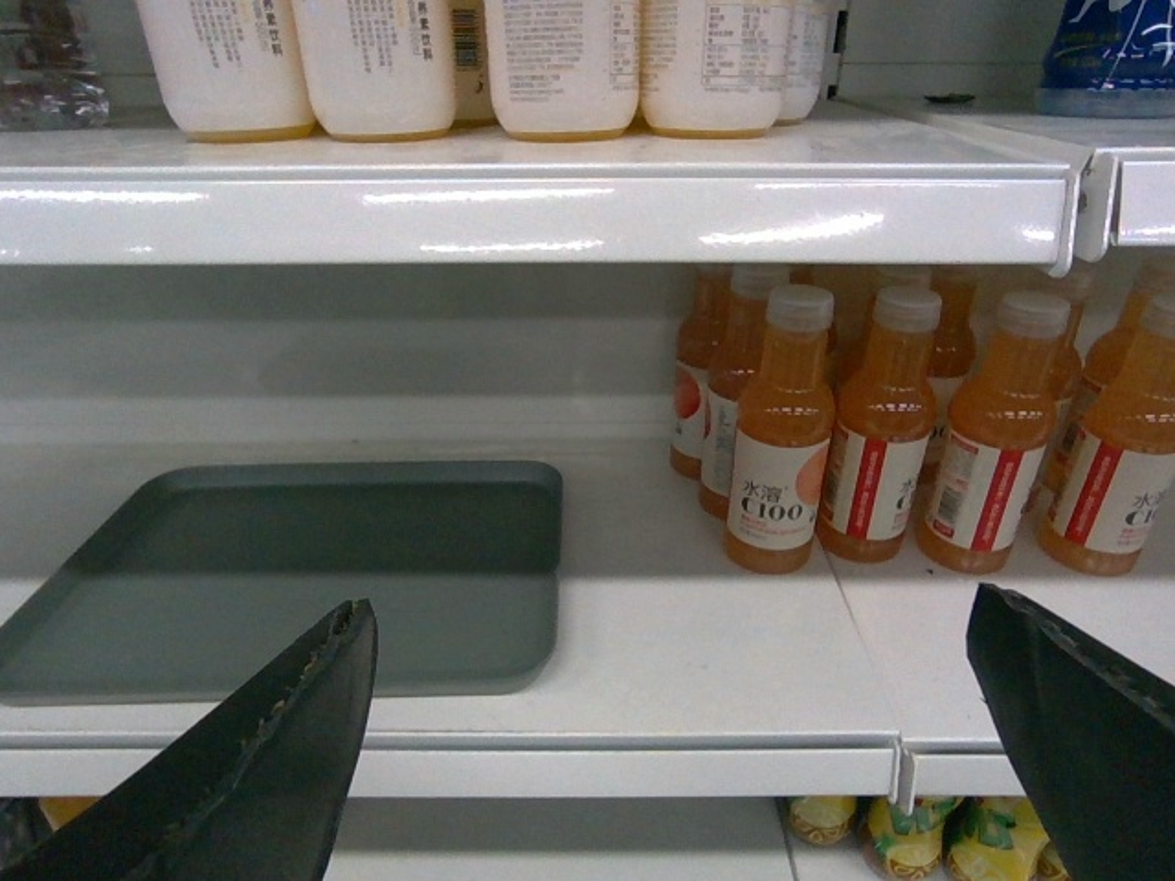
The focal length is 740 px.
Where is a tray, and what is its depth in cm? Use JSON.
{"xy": [160, 577], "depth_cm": 51.4}
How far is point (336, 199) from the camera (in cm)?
24.1
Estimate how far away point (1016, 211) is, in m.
0.253
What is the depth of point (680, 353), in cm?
58.9
